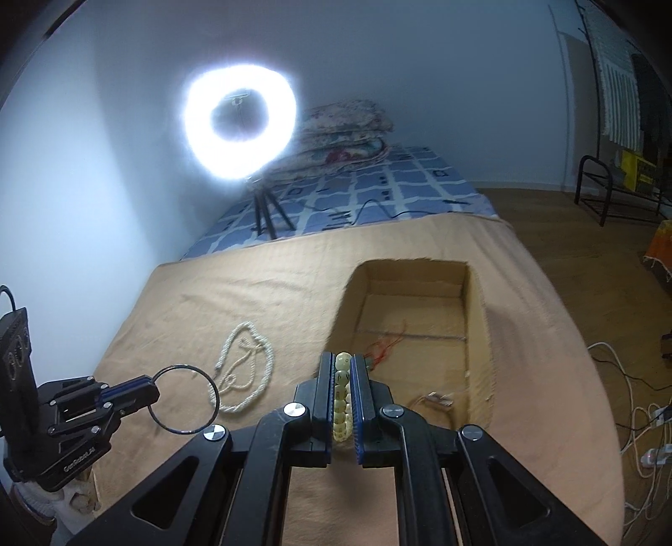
Input: How far off is the point at (x=489, y=287) from whoever took this picture? A rough figure will do.
Output: 37 centimetres
Input: How far from the camera would you say the point at (x=214, y=119) is? A rough figure will do.
Output: 48 centimetres
Input: Order the point at (x=300, y=171) and the point at (x=296, y=363) by distance to the camera: which is closest?
Output: the point at (x=296, y=363)
Input: What distance separates the point at (x=269, y=235) from the camera? A rough figure will do.
Output: 70 centimetres
Input: What's the range from the camera to the point at (x=365, y=279)? A rough figure will do.
Output: 40 centimetres
Input: Depth of the point at (x=300, y=149) from the viewer? A rough figure will do.
Output: 102 centimetres
